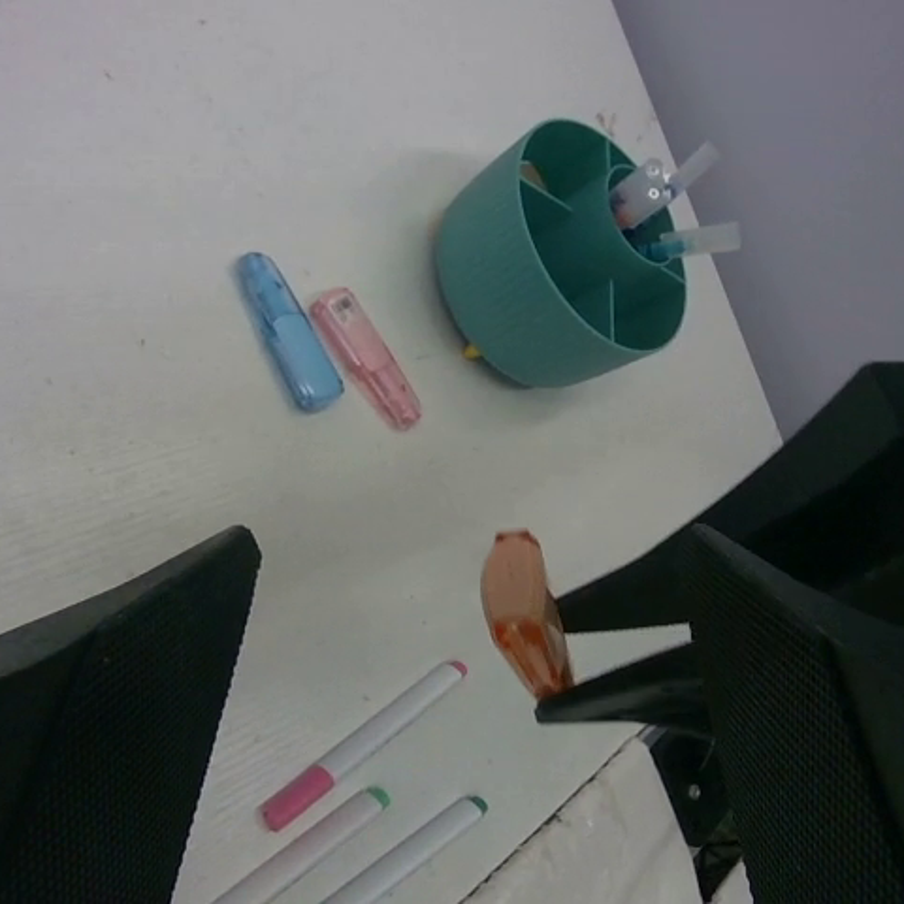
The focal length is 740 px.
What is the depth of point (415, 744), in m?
0.37
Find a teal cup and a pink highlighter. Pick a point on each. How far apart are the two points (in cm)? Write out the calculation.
Teal cup: at (548, 290), depth: about 38.6 cm
Pink highlighter: at (339, 315), depth: about 39.2 cm
Offset in the image plane: about 11.2 cm
Depth offset = 39.2 - 38.6 = 0.6 cm
Straight-line distance = sqrt(offset in the image plane^2 + depth offset^2) = sqrt(11.2^2 + 0.6^2) = 11.2 cm
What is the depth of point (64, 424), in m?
0.30
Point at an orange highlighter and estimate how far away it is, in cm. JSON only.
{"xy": [518, 603], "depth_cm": 16.8}
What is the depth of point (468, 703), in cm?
39.7
